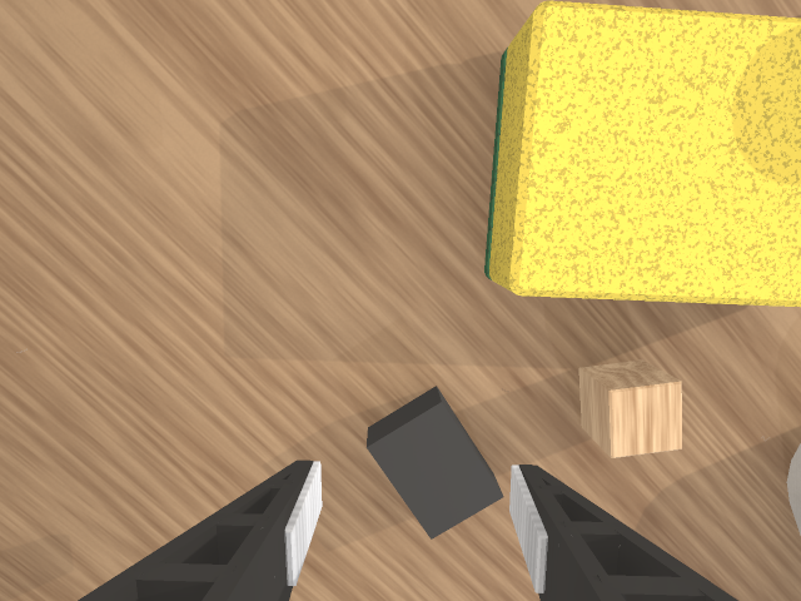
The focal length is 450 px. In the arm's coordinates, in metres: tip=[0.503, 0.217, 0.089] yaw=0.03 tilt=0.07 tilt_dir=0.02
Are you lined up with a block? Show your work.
Block: at (433, 462)
Going straight down, the gripper lands at: (405, 402)
Error right in the picture ~ 0.009 m
Error up in the picture ~ -0.015 m
Picture right, in the arm's axes = (cos(yaw), sin(yaw)) = (cos(0.03), sin(0.03)) = (1.000, 0.030)
Picture up, in the arm's axes = (-sin(yaw), cos(yaw)) = (-0.030, 1.000)
Move = error right * picture right + error up * picture up = 0.009 * (1.000, 0.030) + (-0.015) * (-0.030, 1.000) = (0.009, -0.015) m
Target = tip + move = (0.503, 0.217) + (0.009, -0.015) = (0.512, 0.202) m
Length of the move = sqrt(0.009**2 + (-0.015)**2) = 0.017 m
Lined up (within 0.02 m)? 0.017 < 0.02, so yes
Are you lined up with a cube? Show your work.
Cube: at (631, 408)
Going straight down, the gripper lands at: (405, 402)
Error right in the picture ~ 0.067 m
Error up in the picture ~ 0.006 m
Picture right, in the arm's axes = (cos(yaw), sin(yaw)) = (cos(0.03), sin(0.03)) = (1.000, 0.030)
Picture up, in the arm's axes = (-sin(yaw), cos(yaw)) = (-0.030, 1.000)
Move = error right * picture right + error up * picture up = 0.067 * (1.000, 0.030) + 0.006 * (-0.030, 1.000) = (0.067, 0.008) m
Target = tip + move = (0.503, 0.217) + (0.067, 0.008) = (0.570, 0.225) m
Length of the move = sqrt(0.067**2 + 0.008**2) = 0.067 m
Lined up (within 0.02 m)? 0.067 >= 0.02, so no
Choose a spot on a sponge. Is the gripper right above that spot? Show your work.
Sponge: at (648, 157)
Going straight down, the gripper lands at: (405, 402)
Error right in the picture ~ 0.059 m
Error up in the picture ~ 0.077 m
Picture right, in the arm's axes = (cos(yaw), sin(yaw)) = (cos(0.03), sin(0.03)) = (1.000, 0.030)
Picture up, in the arm's axes = (-sin(yaw), cos(yaw)) = (-0.030, 1.000)
Move = error right * picture right + error up * picture up = 0.059 * (1.000, 0.030) + 0.077 * (-0.030, 1.000) = (0.057, 0.079) m
Target = tip + move = (0.503, 0.217) + (0.057, 0.079) = (0.560, 0.296) m
Length of the move = sqrt(0.057**2 + 0.079**2) = 0.097 m
Lined up (within 0.02 m)? 0.097 >= 0.02, so no
